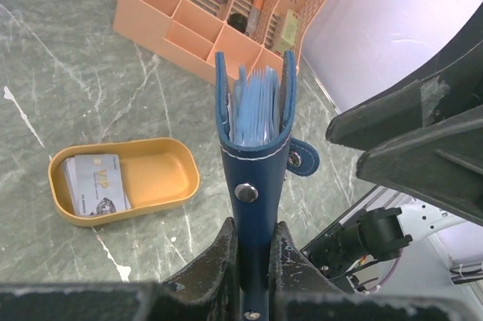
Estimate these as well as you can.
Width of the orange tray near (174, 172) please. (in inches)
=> About 4.3 inches across.
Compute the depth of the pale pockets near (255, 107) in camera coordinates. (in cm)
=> Close to 10.2 centimeters.
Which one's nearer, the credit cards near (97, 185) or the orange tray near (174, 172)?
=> I'd say the credit cards.
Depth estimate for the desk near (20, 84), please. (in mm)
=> 458 millimeters, roughly.
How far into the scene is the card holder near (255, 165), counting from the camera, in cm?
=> The card holder near (255, 165) sits about 9.2 centimeters away.
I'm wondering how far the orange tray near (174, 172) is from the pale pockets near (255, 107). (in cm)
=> Close to 45.2 centimeters.
